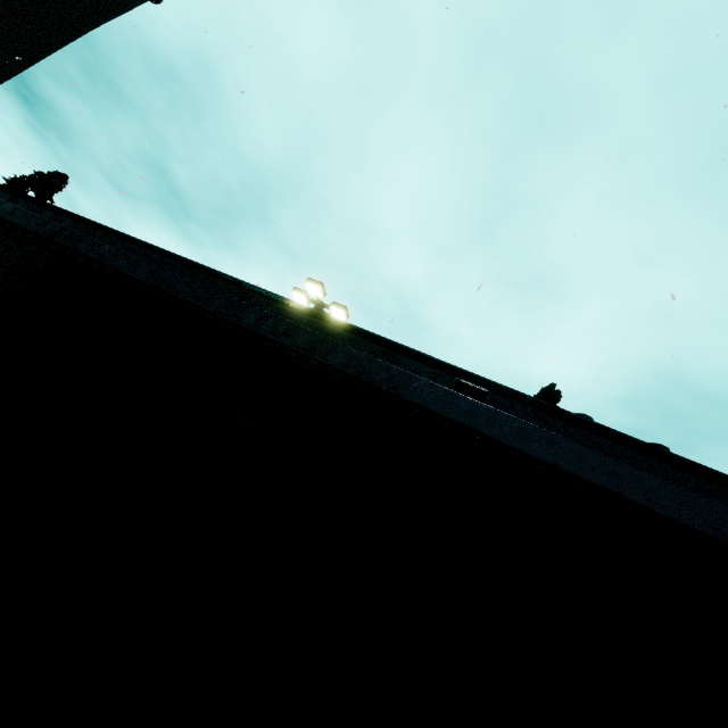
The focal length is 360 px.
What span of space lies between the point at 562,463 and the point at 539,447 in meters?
0.08

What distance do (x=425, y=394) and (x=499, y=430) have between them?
272 mm

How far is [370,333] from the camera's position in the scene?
4.77 feet

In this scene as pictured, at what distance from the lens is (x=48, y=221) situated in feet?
6.65

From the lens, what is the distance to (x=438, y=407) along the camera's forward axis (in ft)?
4.16

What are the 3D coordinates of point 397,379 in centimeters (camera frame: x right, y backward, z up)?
(12, -134, -6)

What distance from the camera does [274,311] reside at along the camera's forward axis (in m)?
1.62

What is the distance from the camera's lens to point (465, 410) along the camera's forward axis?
1.26 meters

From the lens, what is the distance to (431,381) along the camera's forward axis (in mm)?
1327

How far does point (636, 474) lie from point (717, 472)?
232 mm

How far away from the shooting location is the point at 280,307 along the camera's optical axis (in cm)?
163

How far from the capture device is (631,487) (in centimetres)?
109

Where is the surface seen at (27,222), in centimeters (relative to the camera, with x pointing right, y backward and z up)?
(-188, -204, 79)

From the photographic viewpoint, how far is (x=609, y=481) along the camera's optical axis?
1.10 metres

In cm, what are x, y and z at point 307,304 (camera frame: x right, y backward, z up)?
(-224, -1451, 238)

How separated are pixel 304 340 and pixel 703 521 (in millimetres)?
1384
